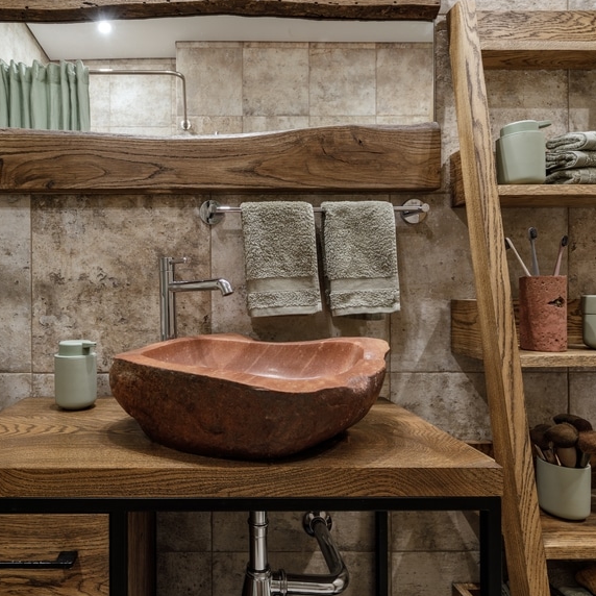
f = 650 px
In this image, the depth of the chrome drain pipe at (283, 580) is roughly 1.2 metres.
From the lens, the folded towel on rail at (280, 258) is about 1.2 metres away.
From the viewpoint, the spot at pixel (331, 239) is farther than the spot at pixel (276, 496) by approximately 0.4 metres.
A string stretched from the folded towel on rail at (280, 258) to the spot at pixel (331, 239) would measure 0.1 metres.
The distance between the lens and the terracotta cup at (543, 314) is 1.2 metres.
